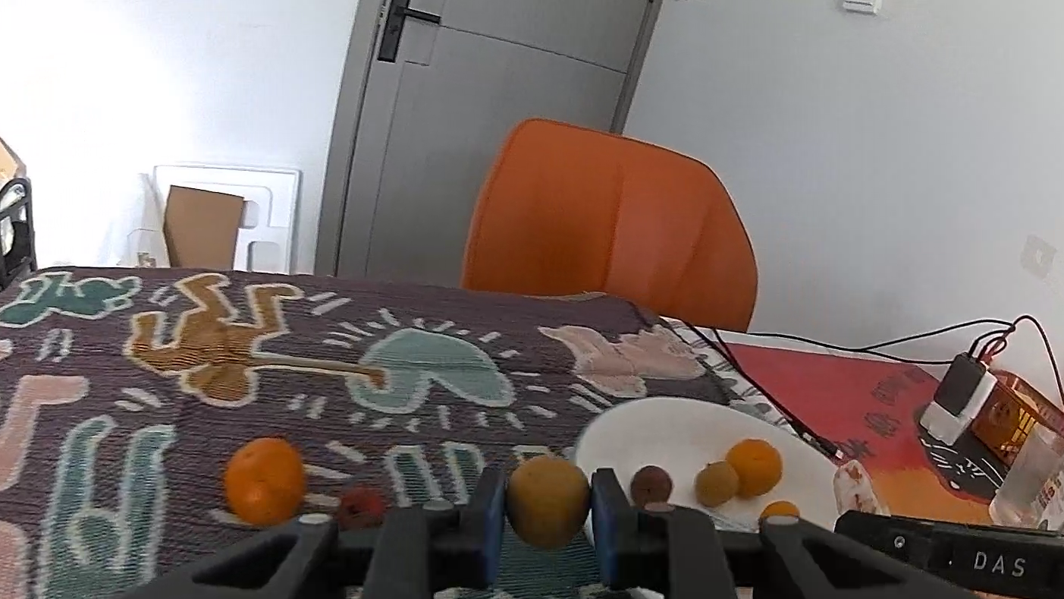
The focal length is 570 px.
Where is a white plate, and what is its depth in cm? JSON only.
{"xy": [677, 435], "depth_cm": 35.8}
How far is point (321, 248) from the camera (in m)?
1.585
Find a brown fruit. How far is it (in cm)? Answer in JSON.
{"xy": [547, 490], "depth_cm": 13.2}
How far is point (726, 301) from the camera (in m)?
0.854
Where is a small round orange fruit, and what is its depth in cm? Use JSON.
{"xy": [264, 476], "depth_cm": 22.5}
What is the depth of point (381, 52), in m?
1.372
